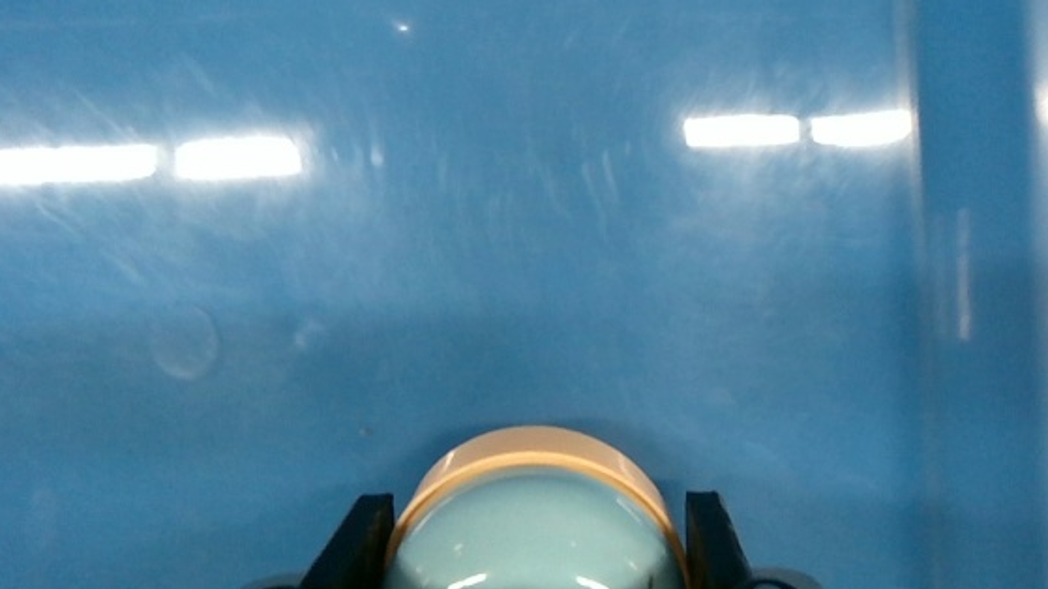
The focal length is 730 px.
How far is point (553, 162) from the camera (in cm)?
16.6
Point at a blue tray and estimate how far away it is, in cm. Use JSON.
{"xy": [542, 179], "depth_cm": 16.6}
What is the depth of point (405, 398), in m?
0.166
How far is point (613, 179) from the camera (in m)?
0.166
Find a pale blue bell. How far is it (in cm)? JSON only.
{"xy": [535, 556], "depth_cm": 11.6}
